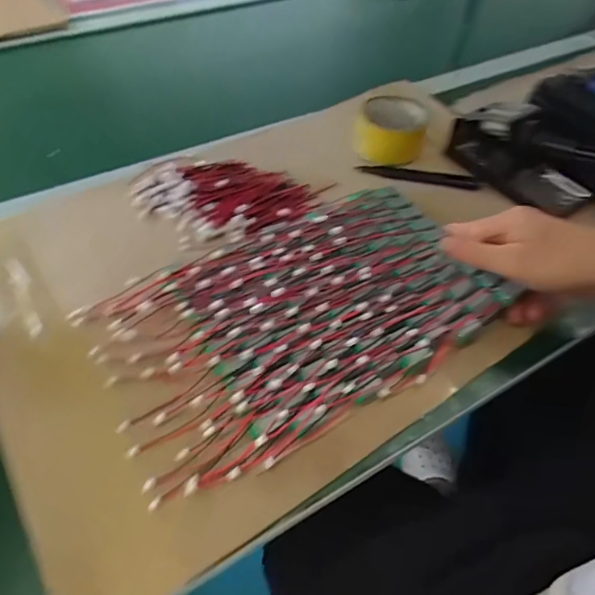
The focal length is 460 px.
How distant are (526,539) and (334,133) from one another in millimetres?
467

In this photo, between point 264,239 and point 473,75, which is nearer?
point 264,239

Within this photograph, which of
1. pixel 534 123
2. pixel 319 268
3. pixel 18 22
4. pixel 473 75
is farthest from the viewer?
pixel 18 22

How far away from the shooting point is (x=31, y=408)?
35.6 cm

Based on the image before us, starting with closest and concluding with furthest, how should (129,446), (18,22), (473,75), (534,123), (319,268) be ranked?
(129,446), (319,268), (534,123), (473,75), (18,22)

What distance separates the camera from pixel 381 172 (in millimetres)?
558

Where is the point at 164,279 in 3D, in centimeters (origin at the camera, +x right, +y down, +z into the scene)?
(-12.1, -1.6, 42.1)

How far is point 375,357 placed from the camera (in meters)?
0.382

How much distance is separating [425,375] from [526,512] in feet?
0.685

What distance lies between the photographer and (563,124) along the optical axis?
20.42 inches

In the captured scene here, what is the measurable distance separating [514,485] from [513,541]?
0.230ft

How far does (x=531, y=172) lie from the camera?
550mm

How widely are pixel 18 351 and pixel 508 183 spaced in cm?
54.1

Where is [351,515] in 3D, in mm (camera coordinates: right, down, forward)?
(49, 201, 429)

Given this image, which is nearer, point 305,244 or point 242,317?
point 242,317

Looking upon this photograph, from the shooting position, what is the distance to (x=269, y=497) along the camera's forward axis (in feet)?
1.072

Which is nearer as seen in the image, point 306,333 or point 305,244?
point 306,333

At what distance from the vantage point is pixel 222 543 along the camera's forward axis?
0.307m

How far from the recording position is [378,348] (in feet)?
1.270

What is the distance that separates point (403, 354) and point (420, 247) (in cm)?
12.6

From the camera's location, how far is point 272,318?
0.398 metres

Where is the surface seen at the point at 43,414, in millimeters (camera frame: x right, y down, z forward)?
(-192, 88, 352)

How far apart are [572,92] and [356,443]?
0.474 meters
